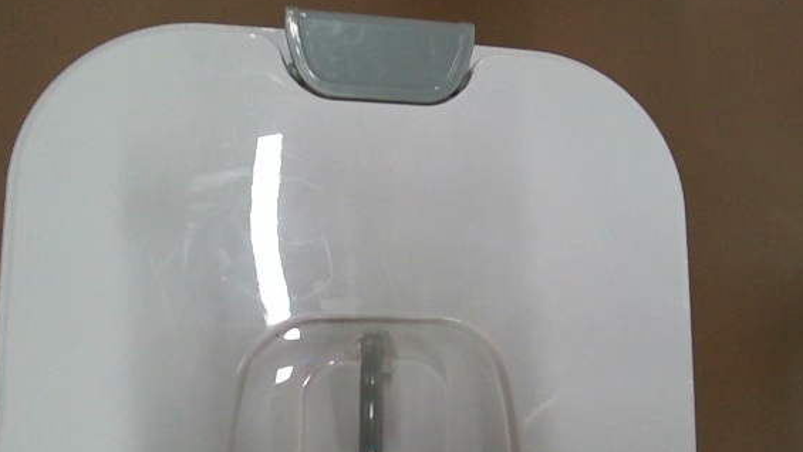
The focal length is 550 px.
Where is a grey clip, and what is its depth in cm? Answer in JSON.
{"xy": [348, 56], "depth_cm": 18.5}
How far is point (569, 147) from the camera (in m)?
0.196
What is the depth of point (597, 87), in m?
0.198
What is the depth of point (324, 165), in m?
0.188
